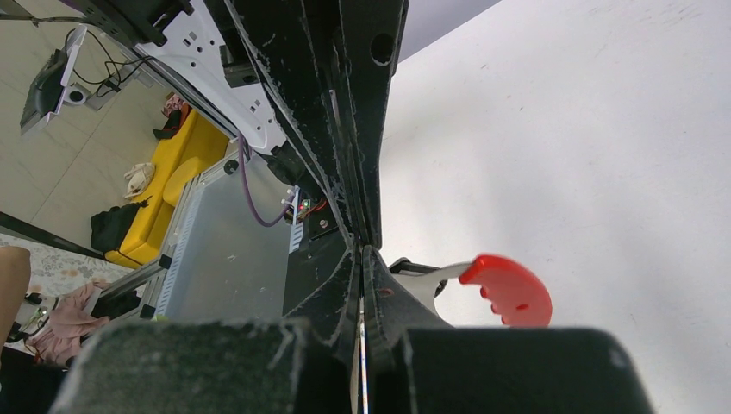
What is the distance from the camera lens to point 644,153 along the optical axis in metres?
0.373

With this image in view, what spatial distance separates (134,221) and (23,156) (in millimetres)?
718

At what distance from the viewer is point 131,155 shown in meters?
2.853

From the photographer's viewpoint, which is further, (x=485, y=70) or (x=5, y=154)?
(x=5, y=154)

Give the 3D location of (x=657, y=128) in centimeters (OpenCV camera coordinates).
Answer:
(30.0, -8.4, 38.0)

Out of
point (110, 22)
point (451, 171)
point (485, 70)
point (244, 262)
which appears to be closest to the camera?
point (110, 22)

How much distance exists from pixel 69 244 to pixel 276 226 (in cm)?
228.4

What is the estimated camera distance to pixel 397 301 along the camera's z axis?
0.293 feet

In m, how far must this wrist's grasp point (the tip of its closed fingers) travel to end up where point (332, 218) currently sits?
0.447

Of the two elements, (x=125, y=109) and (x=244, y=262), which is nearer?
(x=244, y=262)

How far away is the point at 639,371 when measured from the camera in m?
0.281

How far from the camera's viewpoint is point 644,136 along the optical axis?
1.256ft

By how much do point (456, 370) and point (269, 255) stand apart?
64.8 centimetres

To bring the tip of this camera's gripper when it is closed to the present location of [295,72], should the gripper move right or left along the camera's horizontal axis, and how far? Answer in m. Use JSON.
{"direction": "left", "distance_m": 0.020}

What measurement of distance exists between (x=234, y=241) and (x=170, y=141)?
261.5cm

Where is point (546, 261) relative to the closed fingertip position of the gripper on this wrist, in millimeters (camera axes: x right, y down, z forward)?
(181, 33, 219)

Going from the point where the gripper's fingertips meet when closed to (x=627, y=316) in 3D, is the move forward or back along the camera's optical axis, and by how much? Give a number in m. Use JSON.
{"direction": "forward", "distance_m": 0.155}

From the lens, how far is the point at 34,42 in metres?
2.508

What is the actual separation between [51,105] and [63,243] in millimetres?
2057

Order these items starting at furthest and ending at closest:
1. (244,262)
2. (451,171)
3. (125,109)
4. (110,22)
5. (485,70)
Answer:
1. (125,109)
2. (244,262)
3. (485,70)
4. (451,171)
5. (110,22)

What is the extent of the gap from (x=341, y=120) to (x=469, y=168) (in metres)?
0.403

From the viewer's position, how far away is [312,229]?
610mm

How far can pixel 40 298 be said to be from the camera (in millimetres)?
898

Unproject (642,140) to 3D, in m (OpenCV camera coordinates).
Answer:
(0.286, -0.073, 0.381)

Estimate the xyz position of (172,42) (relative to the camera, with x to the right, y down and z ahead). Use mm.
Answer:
(-217, -188, 413)

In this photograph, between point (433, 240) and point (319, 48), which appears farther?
point (433, 240)

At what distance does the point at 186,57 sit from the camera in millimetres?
429
